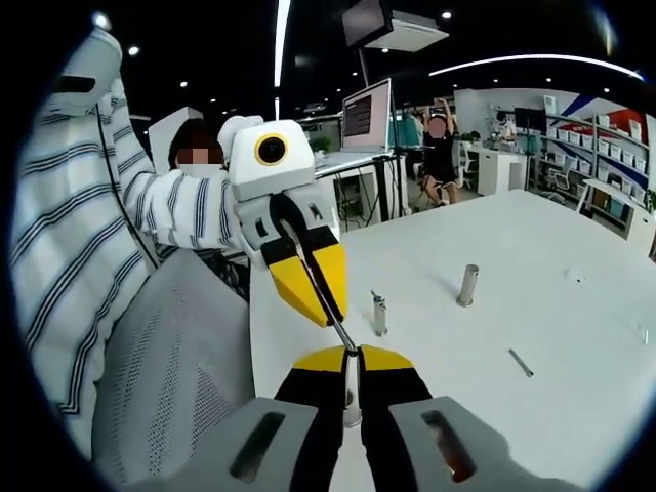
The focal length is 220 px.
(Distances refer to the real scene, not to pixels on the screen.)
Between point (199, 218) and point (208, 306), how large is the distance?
13.8 centimetres

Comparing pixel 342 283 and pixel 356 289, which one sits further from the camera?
pixel 356 289

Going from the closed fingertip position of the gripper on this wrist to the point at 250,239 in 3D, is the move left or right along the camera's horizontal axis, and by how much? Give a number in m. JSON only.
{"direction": "left", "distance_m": 0.070}

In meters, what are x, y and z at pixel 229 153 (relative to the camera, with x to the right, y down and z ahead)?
(-0.100, -0.087, 0.160)

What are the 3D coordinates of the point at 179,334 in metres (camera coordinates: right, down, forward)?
(-0.206, 0.105, 0.206)

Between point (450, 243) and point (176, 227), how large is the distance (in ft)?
1.69

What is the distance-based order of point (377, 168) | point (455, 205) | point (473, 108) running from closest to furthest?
point (455, 205), point (377, 168), point (473, 108)

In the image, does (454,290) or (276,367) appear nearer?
(276,367)

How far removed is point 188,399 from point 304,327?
0.655ft

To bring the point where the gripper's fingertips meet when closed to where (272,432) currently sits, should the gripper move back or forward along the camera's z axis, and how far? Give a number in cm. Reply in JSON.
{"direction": "back", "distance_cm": 8.0}

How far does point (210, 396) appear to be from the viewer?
183 mm

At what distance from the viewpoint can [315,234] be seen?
0.15 m

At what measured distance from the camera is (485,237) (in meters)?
0.45

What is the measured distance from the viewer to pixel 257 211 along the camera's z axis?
0.17 metres

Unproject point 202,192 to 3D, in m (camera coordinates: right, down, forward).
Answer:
(-0.179, -0.077, 0.230)

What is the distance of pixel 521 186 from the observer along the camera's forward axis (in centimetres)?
258.8

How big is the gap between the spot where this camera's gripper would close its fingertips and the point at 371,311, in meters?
0.20

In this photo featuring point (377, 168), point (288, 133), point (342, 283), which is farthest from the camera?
point (377, 168)

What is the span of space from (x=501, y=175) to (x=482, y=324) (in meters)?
3.38

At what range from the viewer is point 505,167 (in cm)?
244.8

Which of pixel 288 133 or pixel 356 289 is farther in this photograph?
pixel 356 289

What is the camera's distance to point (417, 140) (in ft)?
5.20

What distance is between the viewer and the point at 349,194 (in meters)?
2.74

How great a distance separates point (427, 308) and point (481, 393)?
0.15 m

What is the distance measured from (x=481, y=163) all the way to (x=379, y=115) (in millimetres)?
3079

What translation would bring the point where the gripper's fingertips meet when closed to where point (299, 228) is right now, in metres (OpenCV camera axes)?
(-0.038, -0.081, 0.048)

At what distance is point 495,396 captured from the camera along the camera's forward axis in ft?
0.51
